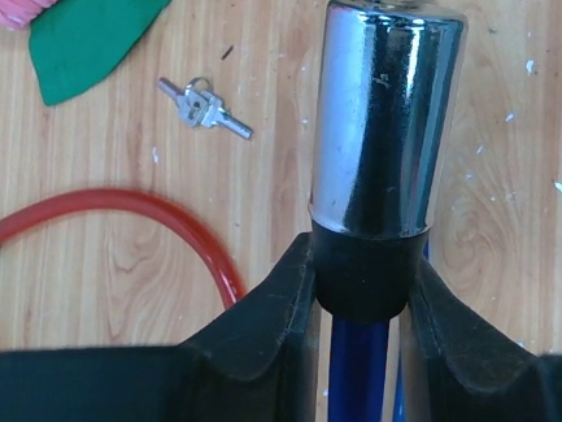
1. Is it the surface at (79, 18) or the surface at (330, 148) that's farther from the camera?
surface at (79, 18)
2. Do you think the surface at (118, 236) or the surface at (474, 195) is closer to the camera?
surface at (474, 195)
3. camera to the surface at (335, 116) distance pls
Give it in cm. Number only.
9.5
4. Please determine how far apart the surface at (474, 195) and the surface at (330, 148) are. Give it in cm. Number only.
18.6
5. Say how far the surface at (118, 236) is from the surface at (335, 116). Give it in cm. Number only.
28.6
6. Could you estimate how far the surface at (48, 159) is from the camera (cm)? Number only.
38.6
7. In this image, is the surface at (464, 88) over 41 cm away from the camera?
No.
